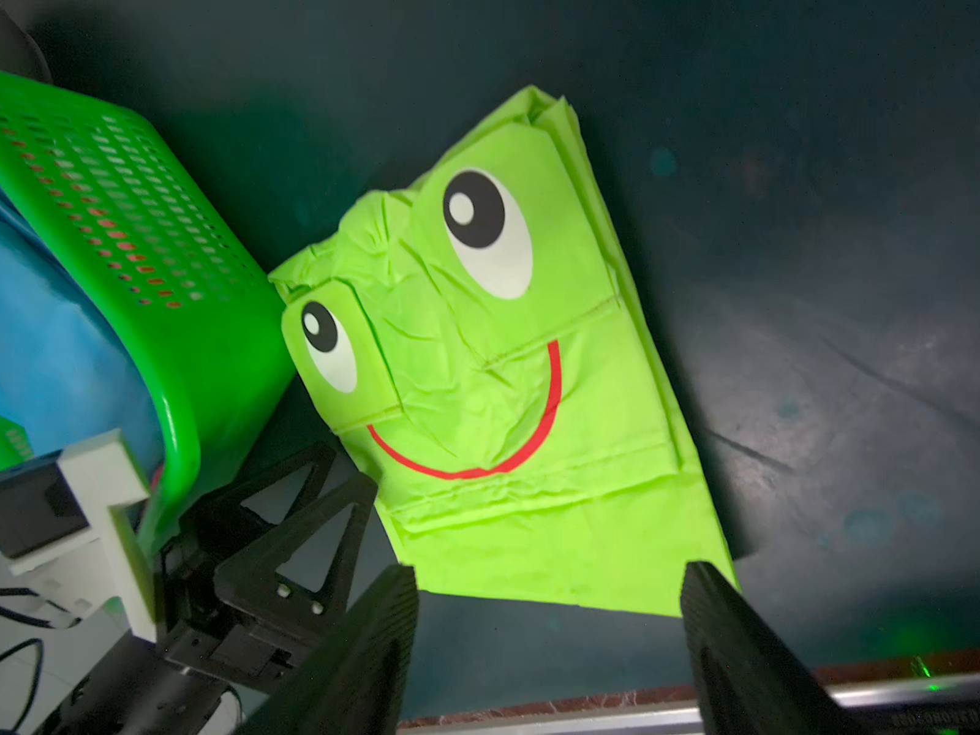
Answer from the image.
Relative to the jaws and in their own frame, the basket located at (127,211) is 8.6 inches to the left, 2.2 inches up and 6.5 inches forward.
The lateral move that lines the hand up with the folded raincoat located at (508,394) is 0.5 inches to the left.
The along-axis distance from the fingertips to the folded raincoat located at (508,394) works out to 4.1 inches.
